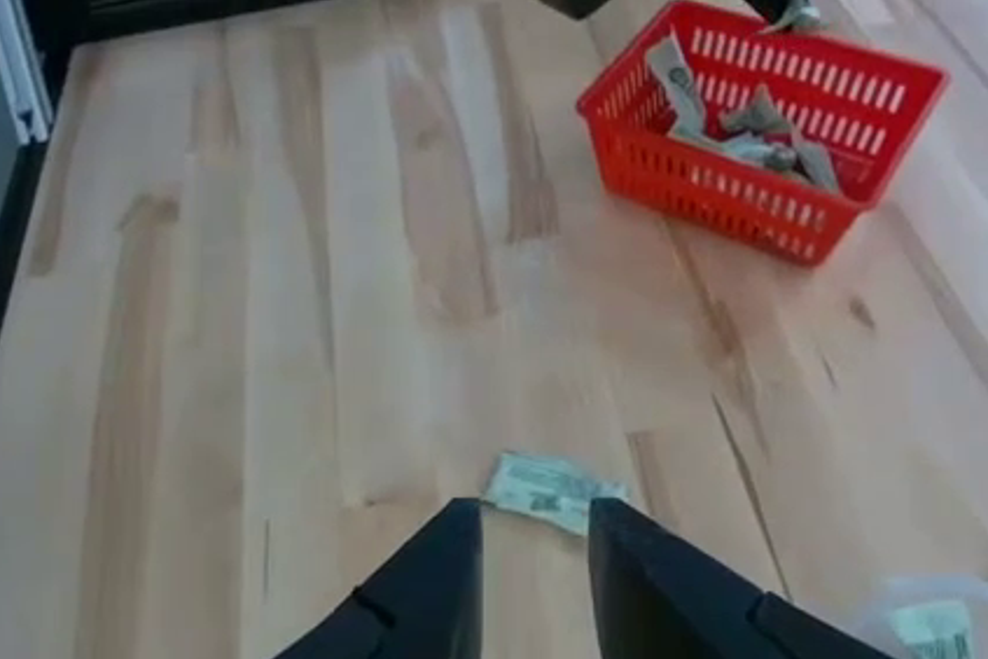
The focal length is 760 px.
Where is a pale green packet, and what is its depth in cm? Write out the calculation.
Location: (933, 625)
Endpoints: (905, 647), (972, 640)
Apparent span = √((972 - 905)² + (647 - 640)²) = 67 px
True span ≈ 2.1 cm
Depth = focal length · true span / apparent span = 760 · 2.1 / 67 = 23.8 cm
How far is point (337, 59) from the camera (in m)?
0.525
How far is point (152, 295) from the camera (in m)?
0.423
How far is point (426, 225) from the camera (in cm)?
42.9
